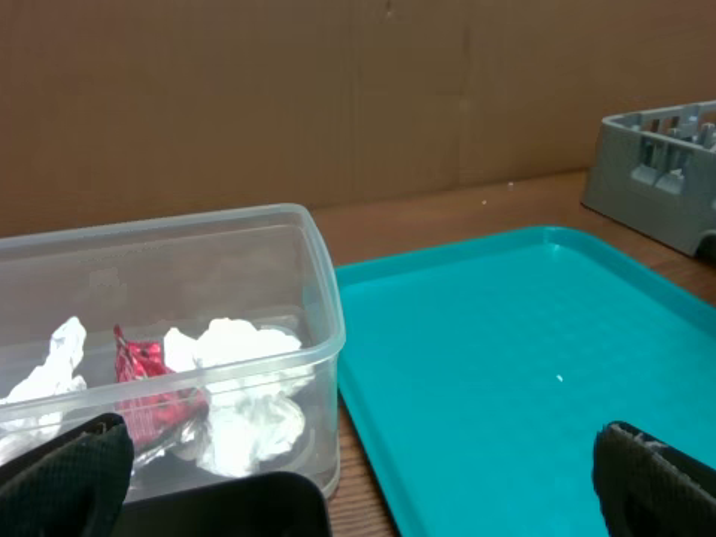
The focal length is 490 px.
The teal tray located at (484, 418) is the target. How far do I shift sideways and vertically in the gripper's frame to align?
right by 7.7 cm, then down by 15.2 cm
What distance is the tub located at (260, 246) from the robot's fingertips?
28.8 cm
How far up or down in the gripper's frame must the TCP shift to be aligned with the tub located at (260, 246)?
down by 7.4 cm
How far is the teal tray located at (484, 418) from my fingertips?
23.9 cm
